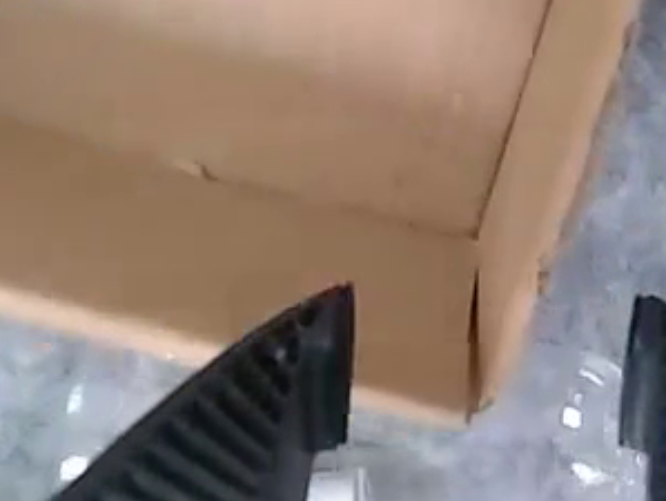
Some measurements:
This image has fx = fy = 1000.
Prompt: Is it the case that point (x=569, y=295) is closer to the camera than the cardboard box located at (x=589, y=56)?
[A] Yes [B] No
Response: [B]

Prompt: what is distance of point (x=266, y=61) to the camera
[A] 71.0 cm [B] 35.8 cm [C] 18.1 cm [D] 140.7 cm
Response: [C]

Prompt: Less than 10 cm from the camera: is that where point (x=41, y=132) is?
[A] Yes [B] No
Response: [B]

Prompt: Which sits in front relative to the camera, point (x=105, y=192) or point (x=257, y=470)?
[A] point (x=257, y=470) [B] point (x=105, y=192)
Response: [A]

